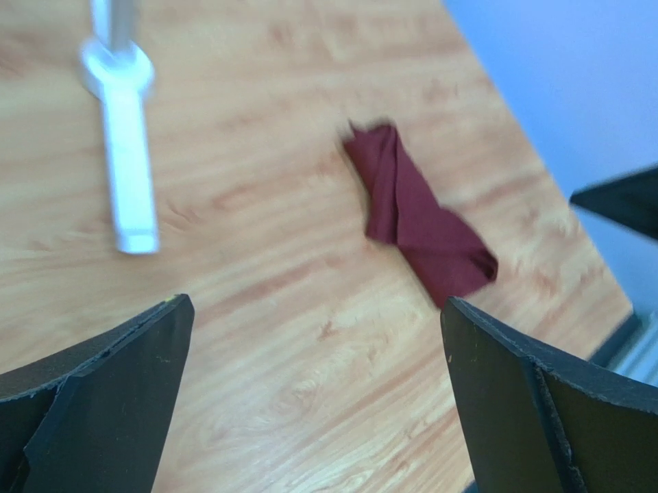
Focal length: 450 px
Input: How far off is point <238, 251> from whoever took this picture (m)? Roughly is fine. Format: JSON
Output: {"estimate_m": 0.42}
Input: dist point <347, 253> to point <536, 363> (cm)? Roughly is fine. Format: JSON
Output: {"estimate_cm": 39}
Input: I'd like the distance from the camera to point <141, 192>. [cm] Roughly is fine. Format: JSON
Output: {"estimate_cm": 38}
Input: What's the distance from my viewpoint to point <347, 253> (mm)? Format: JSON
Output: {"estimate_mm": 481}
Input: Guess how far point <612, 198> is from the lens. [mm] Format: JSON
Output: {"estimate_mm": 356}
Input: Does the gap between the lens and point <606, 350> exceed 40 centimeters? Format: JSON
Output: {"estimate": true}
